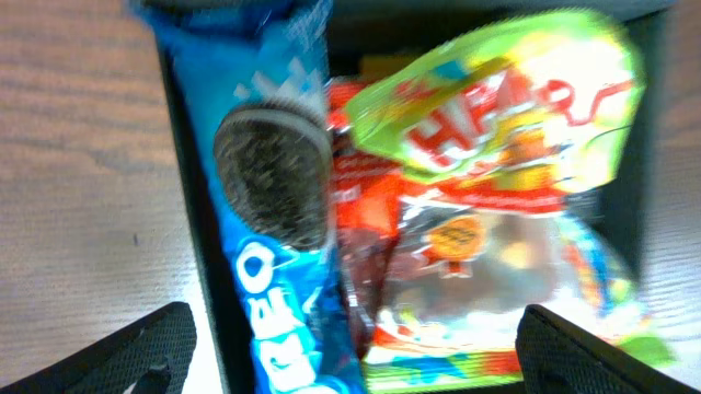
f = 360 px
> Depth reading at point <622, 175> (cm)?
In camera coordinates, point <622, 175> has a depth of 16.7 centimeters.
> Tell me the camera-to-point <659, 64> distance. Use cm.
The estimated depth of point <659, 64> from the camera is 15.0 centimeters.
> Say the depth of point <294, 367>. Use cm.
Seen from the camera, point <294, 367> lies at a depth of 13.1 centimeters.
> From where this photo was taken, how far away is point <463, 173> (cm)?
Along the camera's viewing axis, point <463, 173> is 14.2 centimeters out.
